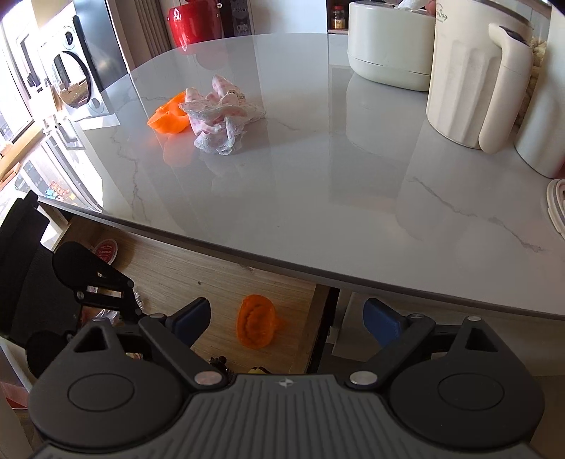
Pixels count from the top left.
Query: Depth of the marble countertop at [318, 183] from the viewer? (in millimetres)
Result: 183 millimetres
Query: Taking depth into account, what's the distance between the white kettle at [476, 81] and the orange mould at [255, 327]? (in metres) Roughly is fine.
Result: 0.33 metres
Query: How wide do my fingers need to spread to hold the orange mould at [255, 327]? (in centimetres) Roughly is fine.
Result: 5 centimetres
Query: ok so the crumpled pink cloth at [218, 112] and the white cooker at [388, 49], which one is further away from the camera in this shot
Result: The white cooker
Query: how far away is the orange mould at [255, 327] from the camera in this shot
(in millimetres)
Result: 293 millimetres
